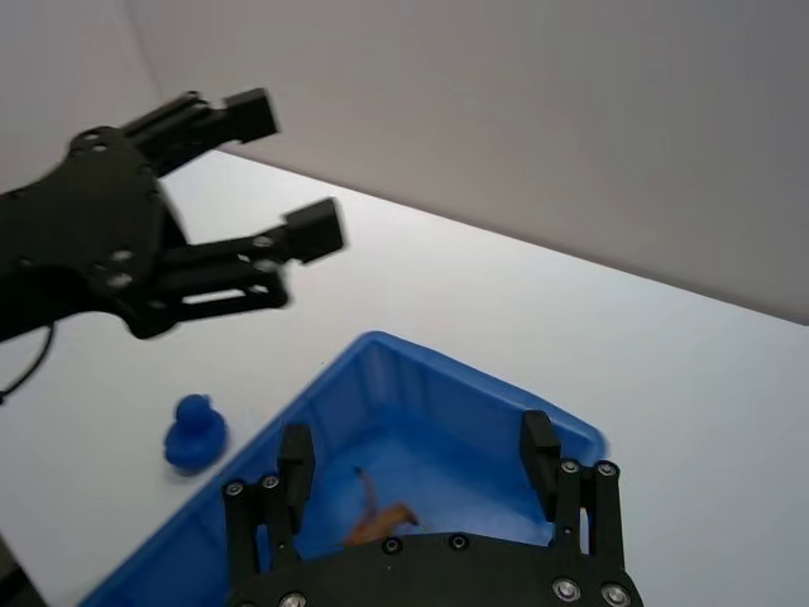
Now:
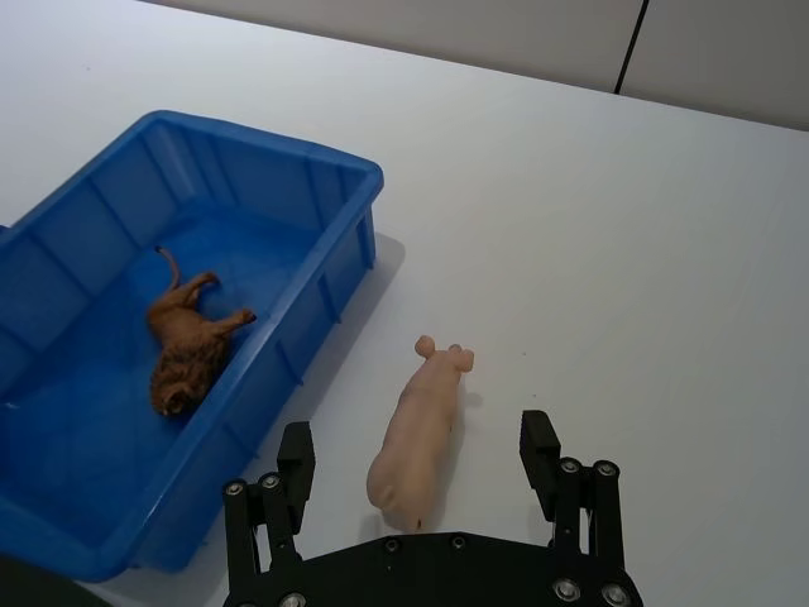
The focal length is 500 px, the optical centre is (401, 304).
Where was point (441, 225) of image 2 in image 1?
[644, 478]
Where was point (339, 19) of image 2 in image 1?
[521, 222]
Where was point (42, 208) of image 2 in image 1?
[270, 431]
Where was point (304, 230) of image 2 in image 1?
[495, 462]
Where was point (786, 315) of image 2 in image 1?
out of view
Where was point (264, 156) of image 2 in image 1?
[476, 396]
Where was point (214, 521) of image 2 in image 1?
out of view
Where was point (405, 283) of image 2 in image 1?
hidden
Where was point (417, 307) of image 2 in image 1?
hidden
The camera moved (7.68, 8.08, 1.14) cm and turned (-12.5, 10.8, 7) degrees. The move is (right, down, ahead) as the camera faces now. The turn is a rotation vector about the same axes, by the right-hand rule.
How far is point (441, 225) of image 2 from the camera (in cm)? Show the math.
Same point in image 1: (644, 478)
Lens distortion: small
Corrected for the turn = (644, 478) rotated by (12.5, -10.8, -7) degrees = (539, 333)
Shift in y = 333 - 225 = 108 px
Pixels from centre = 333 - 304 = 29 px
Depth = (focal length * move down - pixels from centre * move ahead) / shift = (500 * 8.08 - 29 * 1.14) / 108 = (4040 - 33.06) / 108 = 4006.94 / 108 = 37.1 cm
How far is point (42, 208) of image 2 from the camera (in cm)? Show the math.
Same point in image 1: (270, 431)
Lens distortion: small
Corrected for the turn = (270, 431) rotated by (12.5, -10.8, -7) degrees = (180, 345)
Shift in x = 180 - 42 = 138 px
Pixels from centre = 180 - 401 = -221 px
Depth = (focal length * move right - pixels from centre * move ahead) / shift = (500 * 7.68 - (-221) * 1.14) / 138 = (3840 - (-251.94)) / 138 = 4091.94 / 138 = 29.7 cm
